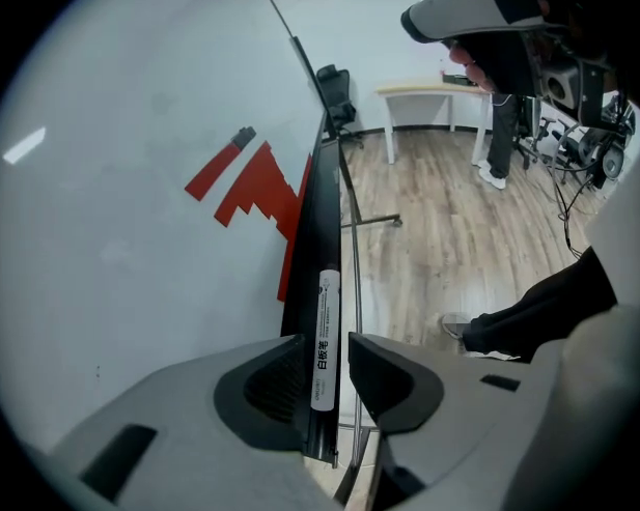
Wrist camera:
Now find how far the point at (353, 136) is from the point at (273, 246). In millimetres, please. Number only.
2770
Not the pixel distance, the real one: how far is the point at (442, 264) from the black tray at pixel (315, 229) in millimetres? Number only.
1086
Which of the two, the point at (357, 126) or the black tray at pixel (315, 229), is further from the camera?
point at (357, 126)
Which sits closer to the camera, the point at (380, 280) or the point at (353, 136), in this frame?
point at (380, 280)
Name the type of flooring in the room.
Light wood-look planks
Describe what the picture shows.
A gripper's two jaws are positioned around a white marker in the black ledge of a whiteboard with red shapes on it, while people stand on the floor of a room with a table and chairs.
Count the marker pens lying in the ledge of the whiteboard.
There is one marker pen in the ledge.
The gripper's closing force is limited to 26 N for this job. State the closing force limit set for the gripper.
The closing force limit is 26 N.
